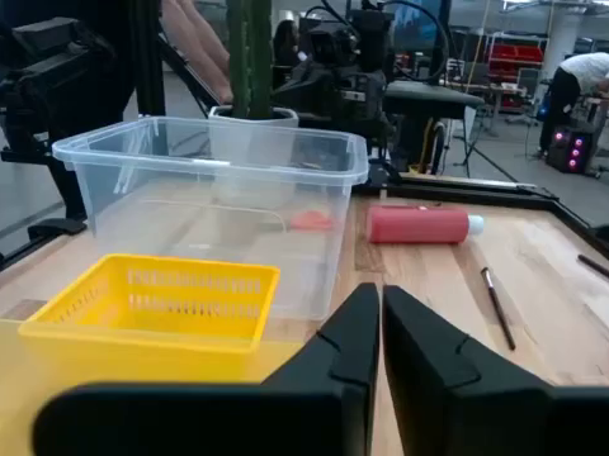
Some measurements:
Taken left-right from the claw, the red bottle is located 0.06 m right.
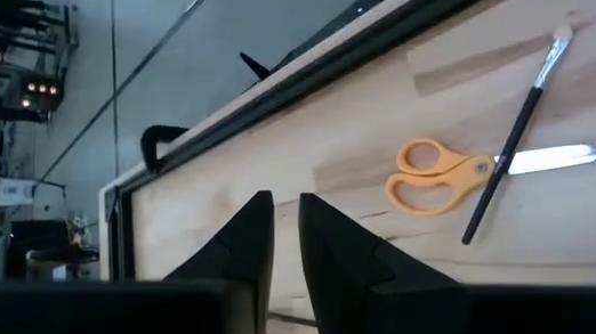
Taken left-right from the claw, the scissors is located 0.13 m right.
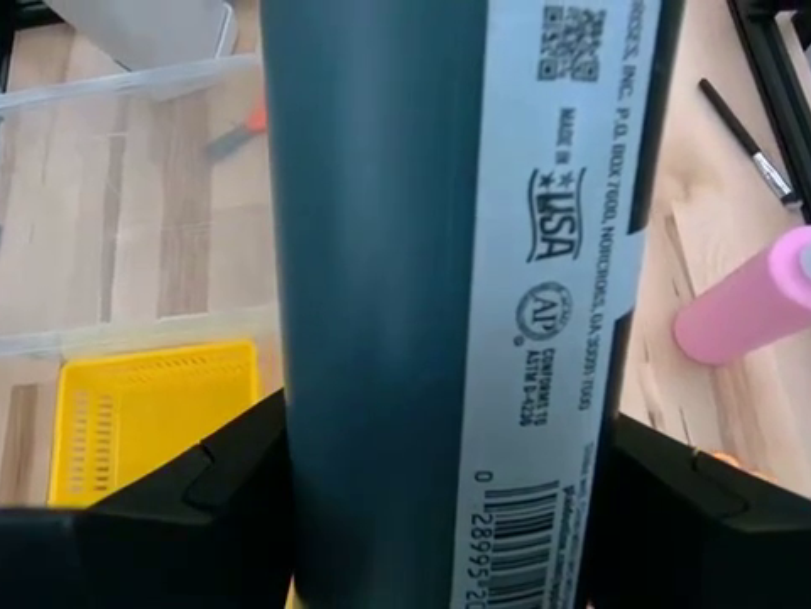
Taken left-right from the claw, the pink bottle is located 0.21 m right.
